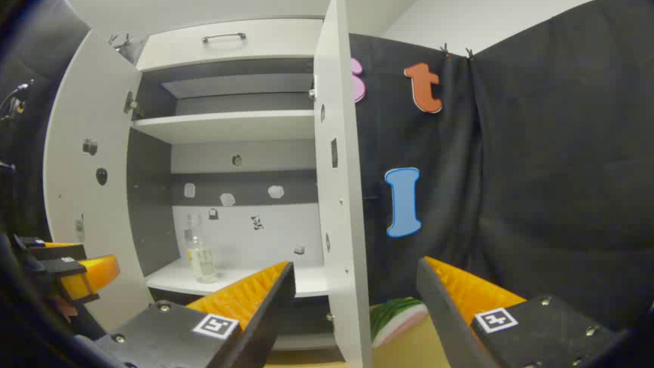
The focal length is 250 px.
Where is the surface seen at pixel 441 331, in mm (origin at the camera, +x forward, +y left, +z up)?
(89, -53, -85)

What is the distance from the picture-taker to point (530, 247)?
2.304 ft

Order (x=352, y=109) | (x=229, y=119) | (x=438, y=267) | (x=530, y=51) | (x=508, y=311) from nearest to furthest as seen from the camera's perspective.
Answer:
1. (x=508, y=311)
2. (x=438, y=267)
3. (x=352, y=109)
4. (x=229, y=119)
5. (x=530, y=51)

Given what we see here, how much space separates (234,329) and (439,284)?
102 millimetres

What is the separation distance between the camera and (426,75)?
3.117 ft

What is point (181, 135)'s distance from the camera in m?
0.586

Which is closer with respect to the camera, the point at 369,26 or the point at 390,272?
the point at 390,272

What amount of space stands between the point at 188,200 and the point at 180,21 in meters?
2.146

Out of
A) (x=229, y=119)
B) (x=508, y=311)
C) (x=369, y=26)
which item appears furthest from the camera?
(x=369, y=26)

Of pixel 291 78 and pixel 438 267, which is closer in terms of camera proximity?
pixel 438 267

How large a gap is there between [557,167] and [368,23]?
2291mm

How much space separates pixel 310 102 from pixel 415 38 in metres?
1.472

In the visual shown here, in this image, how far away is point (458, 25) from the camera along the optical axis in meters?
1.075

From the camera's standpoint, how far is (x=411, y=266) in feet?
3.003

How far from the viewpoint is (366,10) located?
1701 millimetres

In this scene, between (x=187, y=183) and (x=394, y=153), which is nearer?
(x=187, y=183)

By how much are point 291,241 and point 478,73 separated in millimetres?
1259

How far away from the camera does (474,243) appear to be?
38.12 inches

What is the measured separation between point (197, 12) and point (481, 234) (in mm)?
2835

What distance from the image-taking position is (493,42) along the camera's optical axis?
85.4 cm

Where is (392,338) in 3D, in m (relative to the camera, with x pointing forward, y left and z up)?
(0.618, -0.194, -0.584)

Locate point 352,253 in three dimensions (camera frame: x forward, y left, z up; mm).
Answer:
(253, -26, -86)

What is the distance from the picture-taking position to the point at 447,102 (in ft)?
3.139
